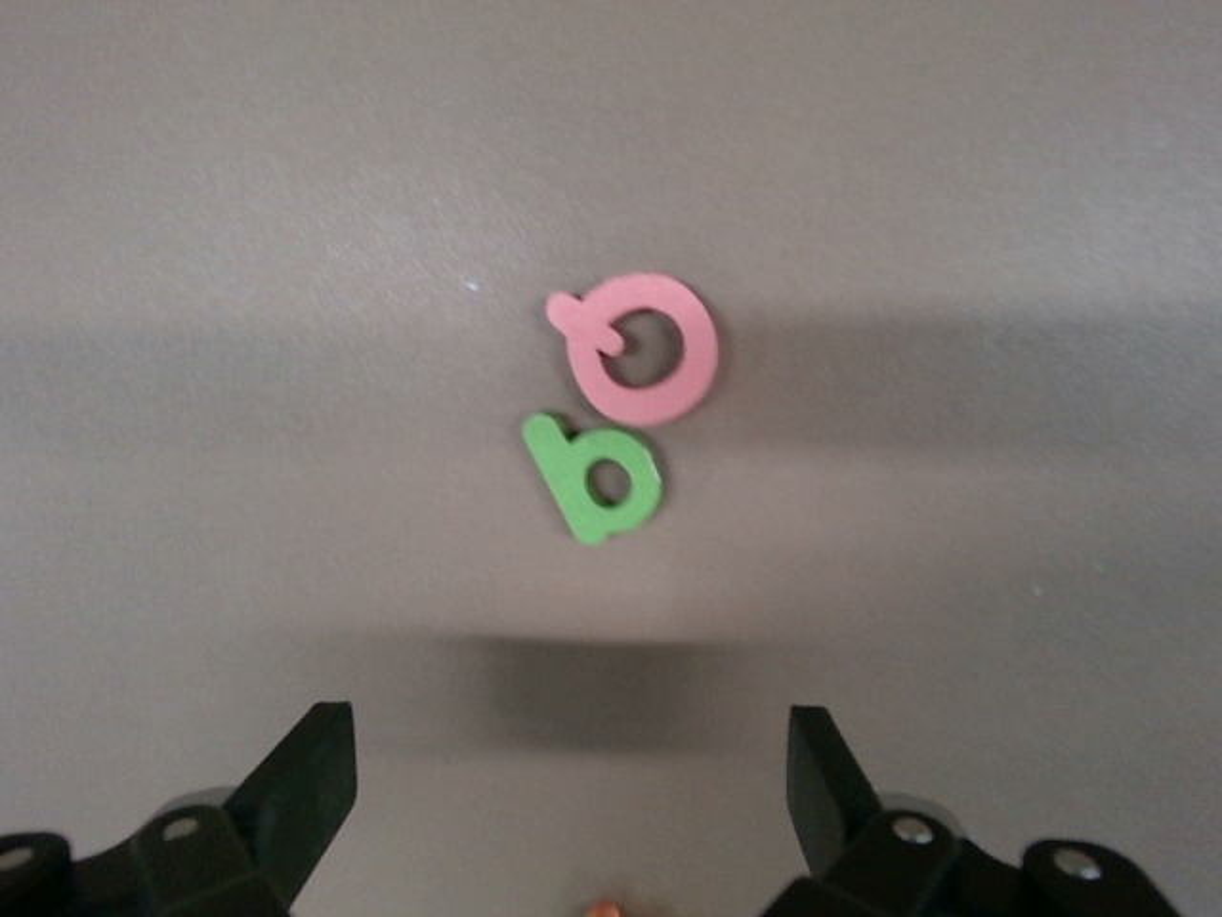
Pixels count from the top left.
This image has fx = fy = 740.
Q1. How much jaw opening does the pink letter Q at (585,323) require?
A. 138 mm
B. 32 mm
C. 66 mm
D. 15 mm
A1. B

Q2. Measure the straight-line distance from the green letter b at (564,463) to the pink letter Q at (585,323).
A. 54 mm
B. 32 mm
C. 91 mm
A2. B

